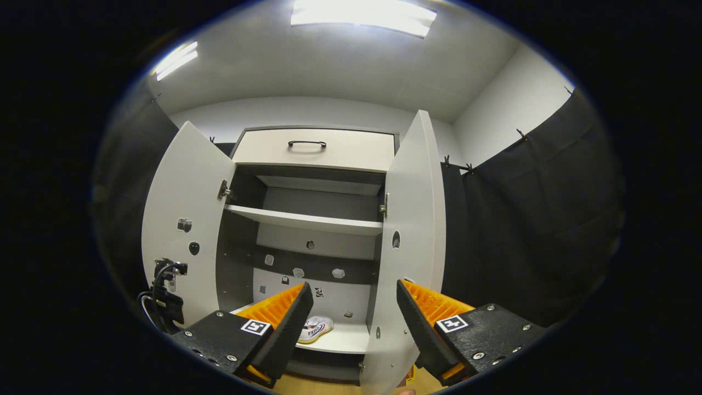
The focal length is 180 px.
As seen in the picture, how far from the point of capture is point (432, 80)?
114.5 centimetres

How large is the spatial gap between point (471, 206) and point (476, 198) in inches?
2.35

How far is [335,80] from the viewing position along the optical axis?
137.6cm

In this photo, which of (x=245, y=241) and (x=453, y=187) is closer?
(x=245, y=241)

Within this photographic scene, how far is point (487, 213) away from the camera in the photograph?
710 mm

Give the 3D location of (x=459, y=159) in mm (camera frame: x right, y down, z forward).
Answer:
(1041, -463, 1437)

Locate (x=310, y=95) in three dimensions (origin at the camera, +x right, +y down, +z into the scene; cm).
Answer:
(-47.0, -136.8, 162.0)

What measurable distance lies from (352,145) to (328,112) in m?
1.430

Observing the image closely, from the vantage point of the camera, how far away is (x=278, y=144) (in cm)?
47.7

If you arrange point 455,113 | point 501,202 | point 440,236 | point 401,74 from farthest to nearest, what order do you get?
point 455,113, point 401,74, point 501,202, point 440,236

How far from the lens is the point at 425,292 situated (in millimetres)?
109

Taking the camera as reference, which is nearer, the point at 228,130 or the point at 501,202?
the point at 501,202

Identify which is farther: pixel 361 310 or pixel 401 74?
pixel 401 74

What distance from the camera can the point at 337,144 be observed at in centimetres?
47.8

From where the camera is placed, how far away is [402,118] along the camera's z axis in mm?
1597

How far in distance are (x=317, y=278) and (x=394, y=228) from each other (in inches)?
19.14

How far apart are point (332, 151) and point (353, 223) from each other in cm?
22.8

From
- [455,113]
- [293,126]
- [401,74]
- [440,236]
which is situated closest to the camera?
[440,236]

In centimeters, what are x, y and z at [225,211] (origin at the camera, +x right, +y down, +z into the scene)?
(-39.2, 3.3, 44.4)

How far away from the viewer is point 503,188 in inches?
24.91

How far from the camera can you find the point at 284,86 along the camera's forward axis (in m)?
1.462

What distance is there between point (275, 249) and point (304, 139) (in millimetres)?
507

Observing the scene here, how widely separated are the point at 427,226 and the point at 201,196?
490 millimetres
